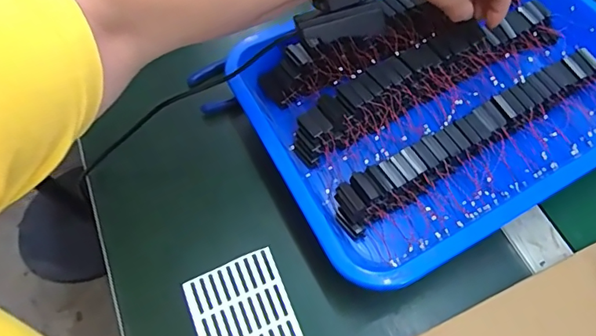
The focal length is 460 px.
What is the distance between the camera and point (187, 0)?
28.7cm

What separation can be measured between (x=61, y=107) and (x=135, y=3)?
0.07 meters

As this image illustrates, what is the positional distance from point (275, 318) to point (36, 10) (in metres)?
0.24

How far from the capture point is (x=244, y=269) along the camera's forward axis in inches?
14.55

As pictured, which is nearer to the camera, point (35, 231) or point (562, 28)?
point (562, 28)

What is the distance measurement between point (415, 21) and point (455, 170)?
161mm

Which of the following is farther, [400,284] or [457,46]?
[457,46]

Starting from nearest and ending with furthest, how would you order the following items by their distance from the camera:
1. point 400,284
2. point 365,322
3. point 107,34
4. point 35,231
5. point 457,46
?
point 107,34 < point 400,284 < point 365,322 < point 457,46 < point 35,231

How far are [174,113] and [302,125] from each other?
0.421 feet

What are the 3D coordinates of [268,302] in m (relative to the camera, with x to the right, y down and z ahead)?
(-0.020, 0.101, 0.360)

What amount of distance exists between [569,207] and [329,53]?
26.1 cm

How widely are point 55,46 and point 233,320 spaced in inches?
8.66

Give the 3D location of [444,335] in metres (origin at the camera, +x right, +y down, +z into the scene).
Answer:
(0.105, 0.118, 0.317)

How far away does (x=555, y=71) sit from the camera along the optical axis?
39.6 centimetres

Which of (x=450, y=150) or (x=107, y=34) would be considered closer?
(x=107, y=34)

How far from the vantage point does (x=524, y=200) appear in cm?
32.8

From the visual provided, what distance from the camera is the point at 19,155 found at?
0.24 meters

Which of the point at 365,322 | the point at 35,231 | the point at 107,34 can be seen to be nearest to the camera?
the point at 107,34

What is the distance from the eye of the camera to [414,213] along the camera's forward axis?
1.197 ft

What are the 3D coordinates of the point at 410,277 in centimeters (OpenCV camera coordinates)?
(7.8, 7.5, 31.1)

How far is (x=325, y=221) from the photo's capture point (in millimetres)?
337

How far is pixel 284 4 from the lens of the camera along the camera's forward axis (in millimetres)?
331

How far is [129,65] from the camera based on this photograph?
0.31m
